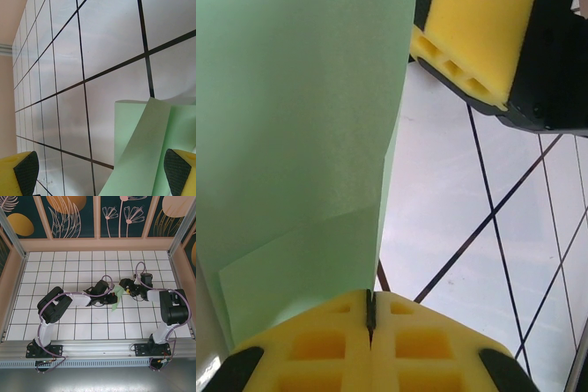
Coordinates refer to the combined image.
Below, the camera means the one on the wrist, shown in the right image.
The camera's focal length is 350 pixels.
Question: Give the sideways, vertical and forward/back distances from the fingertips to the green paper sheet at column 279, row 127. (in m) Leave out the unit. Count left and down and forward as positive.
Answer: 0.027, -0.042, 0.029

